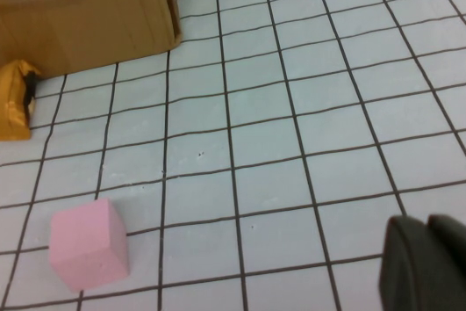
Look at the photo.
<question>Let's figure out how wide the pink cube is. Answer in mm.</question>
<answer>~52 mm.</answer>
<question>If you measured straight from the small yellow packet at (8,102) to the pink cube at (88,254) with a ruler, what would you get, in mm?</question>
<answer>~173 mm.</answer>
<question>Which one is more distant from the lens: the small yellow packet at (8,102) or the pink cube?</question>
<answer>The small yellow packet.</answer>
